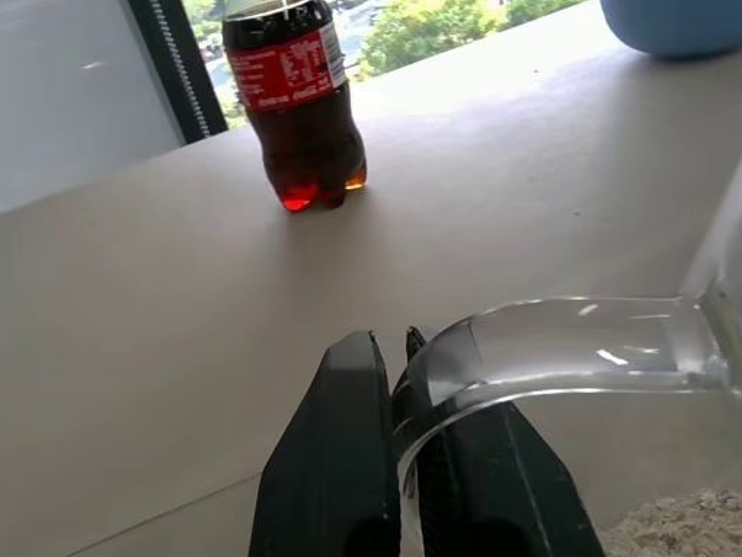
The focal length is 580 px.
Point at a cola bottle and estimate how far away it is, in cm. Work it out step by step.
Position in the image: (280, 32)
Edge pixels: (239, 92), (344, 65)
Size in the image = √((344 - 239)² + (92 - 65)²) = 108 px
Actual size ≈ 5.7 cm
Distance from the camera = focal length × actual size / size in the image = 580 × 5.7 / 108 = 30.6 cm
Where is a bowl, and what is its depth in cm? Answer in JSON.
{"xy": [655, 31], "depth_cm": 36.4}
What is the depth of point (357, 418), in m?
0.070
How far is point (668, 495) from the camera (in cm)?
13.0
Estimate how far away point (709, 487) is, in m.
0.129
